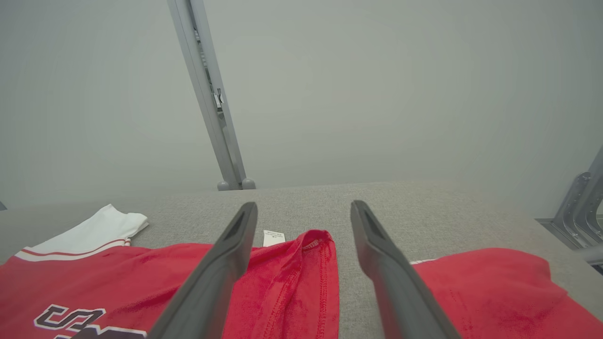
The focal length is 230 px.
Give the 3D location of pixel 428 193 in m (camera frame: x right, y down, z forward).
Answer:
(0.199, 0.008, 0.361)

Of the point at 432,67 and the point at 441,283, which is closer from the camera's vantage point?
the point at 441,283

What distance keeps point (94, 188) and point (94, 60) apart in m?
0.433

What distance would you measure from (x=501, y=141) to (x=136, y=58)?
0.941 meters

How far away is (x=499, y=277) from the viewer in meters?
0.169

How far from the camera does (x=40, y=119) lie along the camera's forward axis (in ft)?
2.199

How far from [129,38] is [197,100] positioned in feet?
0.661

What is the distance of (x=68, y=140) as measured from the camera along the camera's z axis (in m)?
0.697

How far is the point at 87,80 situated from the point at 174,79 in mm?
249

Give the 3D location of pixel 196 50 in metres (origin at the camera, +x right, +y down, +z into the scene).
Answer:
(-0.252, -0.331, 0.554)

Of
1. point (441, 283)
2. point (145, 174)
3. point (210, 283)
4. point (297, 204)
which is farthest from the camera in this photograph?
point (145, 174)

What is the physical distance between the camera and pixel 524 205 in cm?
66.8

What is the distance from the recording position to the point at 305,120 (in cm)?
61.5

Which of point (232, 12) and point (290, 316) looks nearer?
point (290, 316)

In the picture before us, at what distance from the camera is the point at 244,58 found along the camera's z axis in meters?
0.555

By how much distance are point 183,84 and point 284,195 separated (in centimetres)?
43.5

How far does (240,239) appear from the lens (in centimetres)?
8.3

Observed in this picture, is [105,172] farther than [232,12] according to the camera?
Yes

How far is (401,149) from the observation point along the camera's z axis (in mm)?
627

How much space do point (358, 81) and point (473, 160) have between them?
0.377 metres

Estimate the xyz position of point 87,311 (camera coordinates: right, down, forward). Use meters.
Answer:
(-0.202, 0.118, 0.212)

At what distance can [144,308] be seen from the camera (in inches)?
7.89

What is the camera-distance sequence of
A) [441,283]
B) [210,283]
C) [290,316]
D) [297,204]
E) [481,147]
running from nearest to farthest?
[210,283], [441,283], [290,316], [297,204], [481,147]
